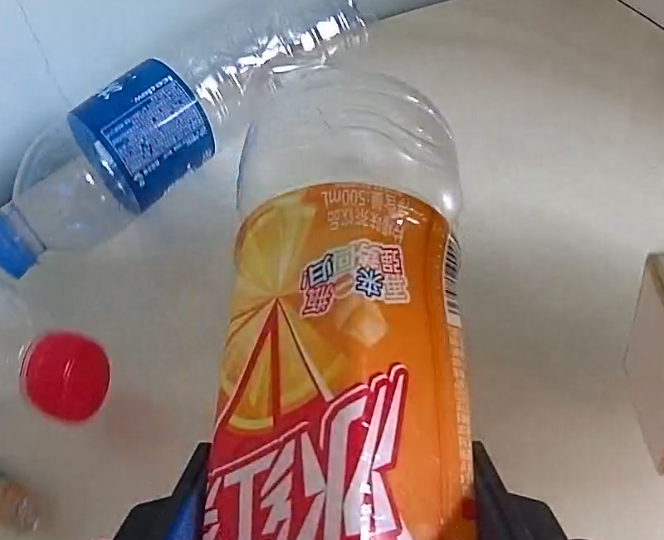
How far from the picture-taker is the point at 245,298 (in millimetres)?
118

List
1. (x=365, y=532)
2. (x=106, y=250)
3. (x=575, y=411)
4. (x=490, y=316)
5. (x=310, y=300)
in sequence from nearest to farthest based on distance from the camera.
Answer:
(x=365, y=532) < (x=310, y=300) < (x=575, y=411) < (x=490, y=316) < (x=106, y=250)

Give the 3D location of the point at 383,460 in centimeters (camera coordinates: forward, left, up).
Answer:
(8.8, -0.9, -3.4)

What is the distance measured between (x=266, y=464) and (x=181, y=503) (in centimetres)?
1.9

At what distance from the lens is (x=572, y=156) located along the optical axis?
238 millimetres

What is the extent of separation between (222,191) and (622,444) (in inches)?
7.83

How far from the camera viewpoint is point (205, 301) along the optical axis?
0.653ft

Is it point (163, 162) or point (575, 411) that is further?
point (163, 162)

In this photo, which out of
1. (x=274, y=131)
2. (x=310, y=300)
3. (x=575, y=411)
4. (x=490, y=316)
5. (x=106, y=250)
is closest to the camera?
(x=310, y=300)

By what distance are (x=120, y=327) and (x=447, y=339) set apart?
13.9cm

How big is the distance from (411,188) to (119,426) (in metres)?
0.13

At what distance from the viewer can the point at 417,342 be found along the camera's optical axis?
10.5 cm

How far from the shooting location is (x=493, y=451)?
0.16m

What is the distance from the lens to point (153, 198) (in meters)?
0.20

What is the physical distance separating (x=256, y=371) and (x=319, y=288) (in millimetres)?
22

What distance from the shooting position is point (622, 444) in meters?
0.16

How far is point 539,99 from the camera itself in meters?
0.26

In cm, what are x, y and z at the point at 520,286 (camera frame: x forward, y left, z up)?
(19.6, -7.6, -0.5)

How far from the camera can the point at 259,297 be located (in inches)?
4.52

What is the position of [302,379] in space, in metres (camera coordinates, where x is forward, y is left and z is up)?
(0.099, 0.006, -0.021)

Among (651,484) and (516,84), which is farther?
(516,84)

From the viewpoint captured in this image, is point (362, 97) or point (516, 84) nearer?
point (362, 97)

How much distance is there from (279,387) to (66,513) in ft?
0.39
